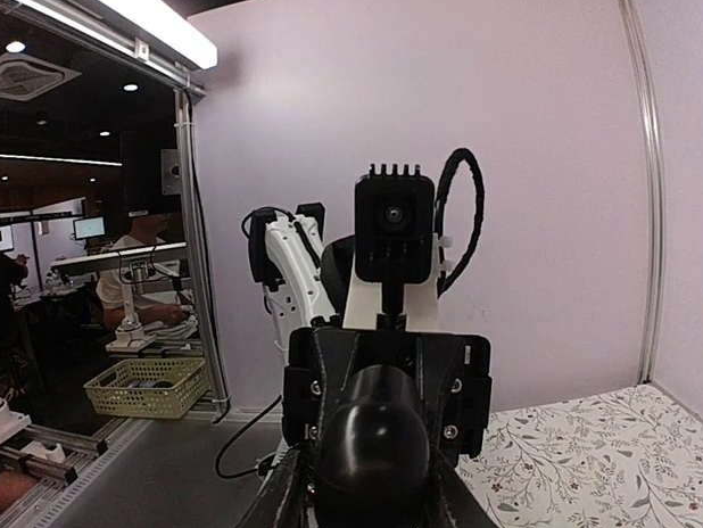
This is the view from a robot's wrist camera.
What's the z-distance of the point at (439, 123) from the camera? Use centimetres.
The depth is 71.5 cm.

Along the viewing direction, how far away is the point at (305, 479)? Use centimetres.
It's about 9.6 cm away.

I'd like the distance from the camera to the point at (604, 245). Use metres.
0.723 m.

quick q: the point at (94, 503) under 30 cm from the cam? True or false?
false

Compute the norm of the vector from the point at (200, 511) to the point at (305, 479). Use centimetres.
roughly 56.6 cm

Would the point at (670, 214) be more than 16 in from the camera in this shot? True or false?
true

